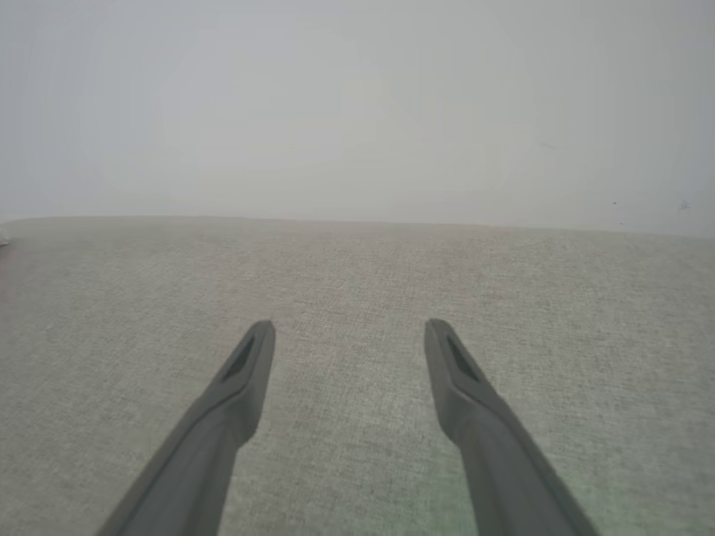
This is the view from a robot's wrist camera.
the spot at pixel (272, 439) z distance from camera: 14.1 cm
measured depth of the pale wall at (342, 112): 42.2 cm
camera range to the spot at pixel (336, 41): 38.1 cm
